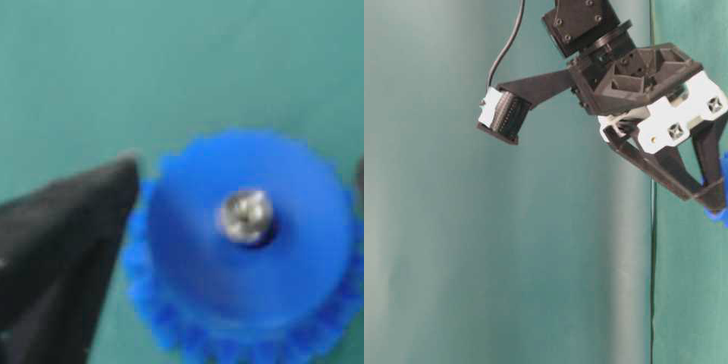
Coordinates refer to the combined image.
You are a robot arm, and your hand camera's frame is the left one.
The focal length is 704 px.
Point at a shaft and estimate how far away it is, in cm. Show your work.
Pixel: (246, 216)
Edge pixels: (218, 218), (274, 218)
Size in the image = 274 - 218 = 56 px
Real size: about 1.3 cm
Depth = focal length * real size / size in the image = 704 * 1.3 / 56 = 16.3 cm
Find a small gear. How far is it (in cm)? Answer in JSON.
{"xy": [247, 248], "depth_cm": 16.4}
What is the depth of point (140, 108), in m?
0.225
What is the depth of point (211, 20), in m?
0.241
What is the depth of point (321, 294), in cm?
16.0
